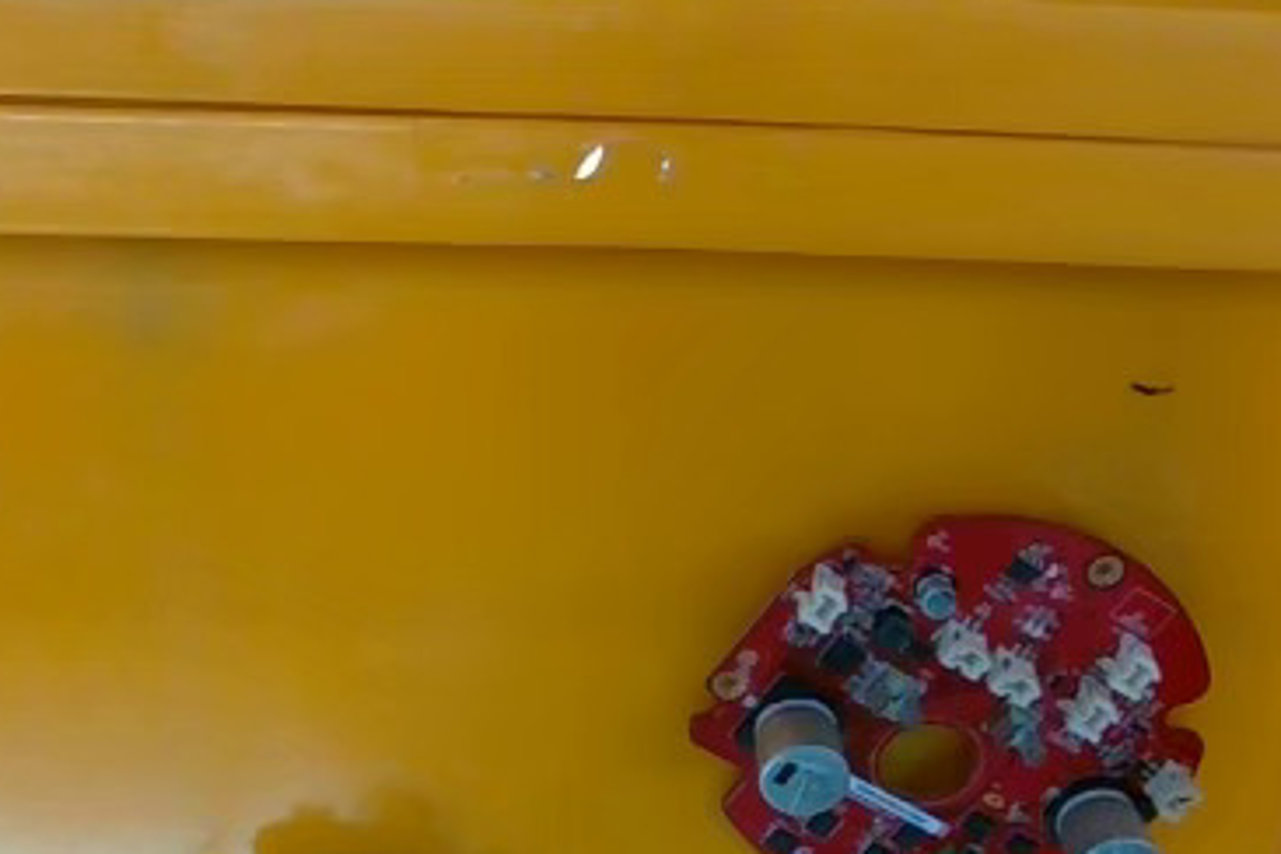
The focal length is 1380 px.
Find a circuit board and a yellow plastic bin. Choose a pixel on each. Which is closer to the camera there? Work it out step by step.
Circuit board: at (1027, 670), depth: about 24.6 cm
Yellow plastic bin: at (176, 19), depth: about 15.7 cm
Depths: 15.7 < 24.6
Closer to the camera: yellow plastic bin
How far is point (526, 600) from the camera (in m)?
0.26
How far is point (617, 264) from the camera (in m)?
0.23
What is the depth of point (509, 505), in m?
0.25
